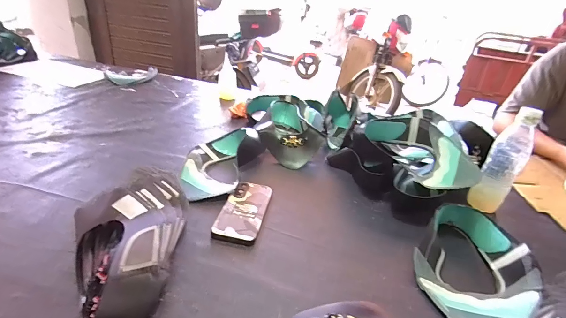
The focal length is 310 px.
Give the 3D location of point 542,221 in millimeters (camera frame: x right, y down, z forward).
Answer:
(571, 137, 686)

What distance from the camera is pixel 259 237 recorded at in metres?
0.53

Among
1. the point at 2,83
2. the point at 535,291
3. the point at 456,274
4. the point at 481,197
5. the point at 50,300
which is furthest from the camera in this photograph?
the point at 2,83

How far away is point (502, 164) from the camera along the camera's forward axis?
2.090ft

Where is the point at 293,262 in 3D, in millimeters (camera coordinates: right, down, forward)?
(16, 167, 501)

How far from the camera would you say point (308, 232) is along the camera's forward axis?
0.56 m

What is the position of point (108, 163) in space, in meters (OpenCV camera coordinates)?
(-0.397, 0.010, 0.704)

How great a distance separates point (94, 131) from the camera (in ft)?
2.80

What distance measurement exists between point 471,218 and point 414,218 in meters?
0.10

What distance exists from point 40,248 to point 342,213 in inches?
20.43

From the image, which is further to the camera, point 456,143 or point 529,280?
point 456,143

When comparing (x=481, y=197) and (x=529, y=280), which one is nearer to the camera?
(x=529, y=280)

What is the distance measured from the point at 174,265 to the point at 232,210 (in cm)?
14.4

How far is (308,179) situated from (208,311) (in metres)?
0.38

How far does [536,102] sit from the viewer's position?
1024 millimetres

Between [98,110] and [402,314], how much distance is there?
996mm

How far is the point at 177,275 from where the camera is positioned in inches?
17.90

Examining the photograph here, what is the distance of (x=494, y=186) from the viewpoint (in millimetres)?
661

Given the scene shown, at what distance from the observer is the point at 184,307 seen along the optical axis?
41.2cm

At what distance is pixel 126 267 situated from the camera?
39.0 centimetres

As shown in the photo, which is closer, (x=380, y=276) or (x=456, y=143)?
(x=380, y=276)

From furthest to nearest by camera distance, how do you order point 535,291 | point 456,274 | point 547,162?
point 547,162 → point 456,274 → point 535,291

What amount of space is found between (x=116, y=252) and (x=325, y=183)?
449mm
